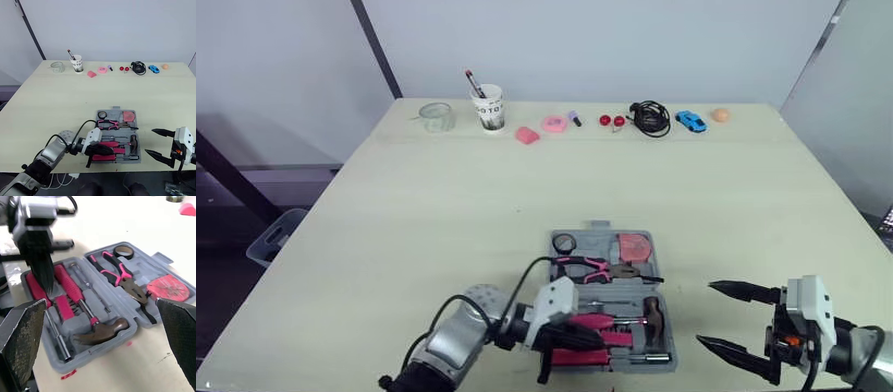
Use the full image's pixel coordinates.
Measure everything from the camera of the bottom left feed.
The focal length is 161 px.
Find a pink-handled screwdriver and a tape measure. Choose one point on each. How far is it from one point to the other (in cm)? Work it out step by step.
Pink-handled screwdriver: pixel (37, 287), depth: about 26.1 cm
Tape measure: pixel (167, 288), depth: about 25.5 cm
Difference in the image plane: about 21.0 cm
Depth difference = 26.1 - 25.5 = 0.6 cm
Distance = sqrt(difference in the image plane^2 + depth difference^2) = sqrt(21.0^2 + 0.6^2) = 21.0 cm
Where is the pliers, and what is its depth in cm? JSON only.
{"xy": [120, 273], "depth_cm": 29.2}
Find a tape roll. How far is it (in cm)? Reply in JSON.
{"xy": [123, 250], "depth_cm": 35.1}
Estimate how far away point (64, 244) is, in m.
0.268
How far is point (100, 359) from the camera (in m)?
0.202
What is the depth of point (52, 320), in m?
0.223
